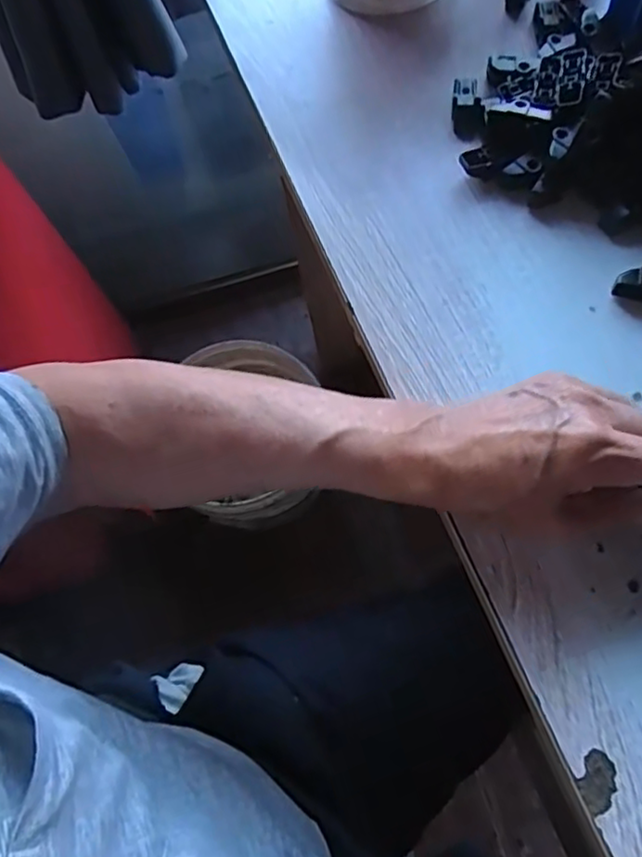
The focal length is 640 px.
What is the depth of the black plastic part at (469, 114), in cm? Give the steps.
Endpoints: (468, 79), (468, 142)
Real size: about 4.7 cm
Apparent size = 142 - 79 = 63 px
Depth = focal length * real size / apparent size = 640 * 4.7 / 63 = 47.7 cm
